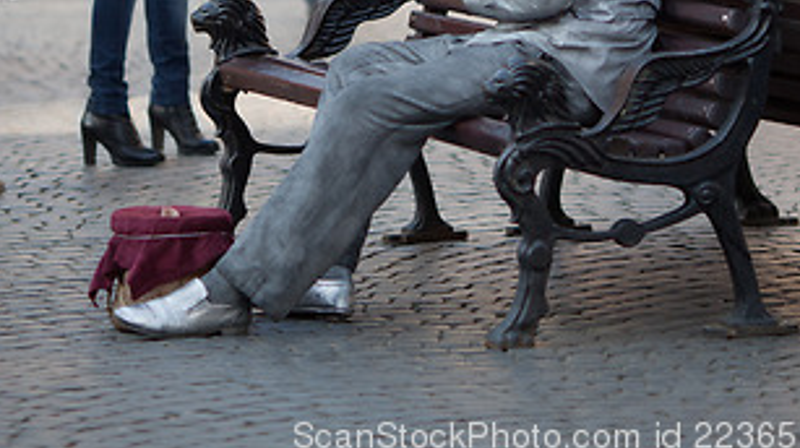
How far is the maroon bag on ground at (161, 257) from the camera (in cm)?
1151.8
